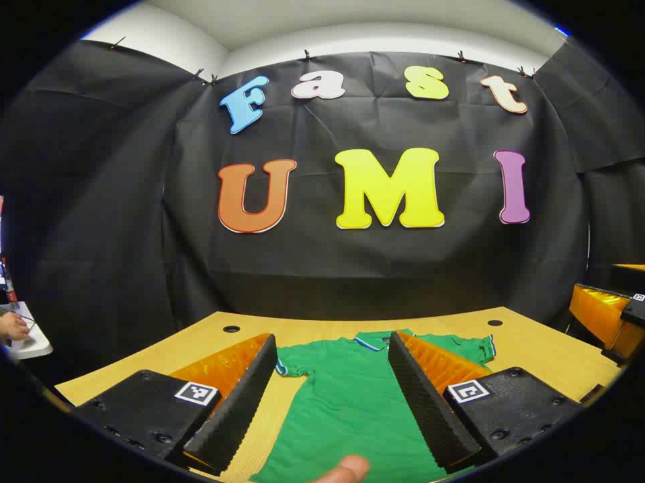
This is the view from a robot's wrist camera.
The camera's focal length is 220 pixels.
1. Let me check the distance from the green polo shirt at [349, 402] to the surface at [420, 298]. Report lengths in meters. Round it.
It's about 0.46 m.
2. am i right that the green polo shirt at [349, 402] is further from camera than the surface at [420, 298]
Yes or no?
No.
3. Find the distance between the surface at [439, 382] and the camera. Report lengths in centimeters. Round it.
Its depth is about 7 cm.
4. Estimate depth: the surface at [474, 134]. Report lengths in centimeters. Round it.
That's 56 cm.
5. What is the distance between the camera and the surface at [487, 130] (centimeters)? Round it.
About 55 cm from the camera.
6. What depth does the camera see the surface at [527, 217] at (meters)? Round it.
Looks like 0.48 m.
